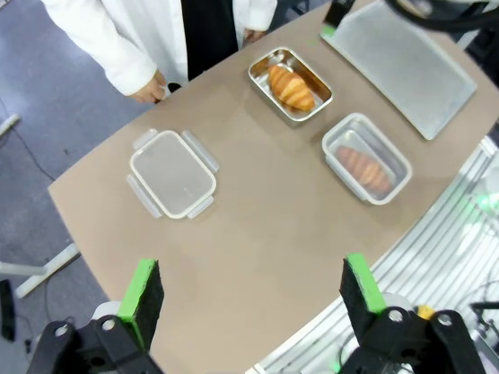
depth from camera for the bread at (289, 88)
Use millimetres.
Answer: Maybe 713 mm.
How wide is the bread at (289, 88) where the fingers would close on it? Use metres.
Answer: I'd put it at 0.069 m.
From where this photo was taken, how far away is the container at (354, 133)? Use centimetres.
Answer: About 72.4 cm from the camera.
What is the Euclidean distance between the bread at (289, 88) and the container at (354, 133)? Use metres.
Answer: My estimate is 0.183 m.
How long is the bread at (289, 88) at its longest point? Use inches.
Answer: Roughly 4.7 in at its longest.
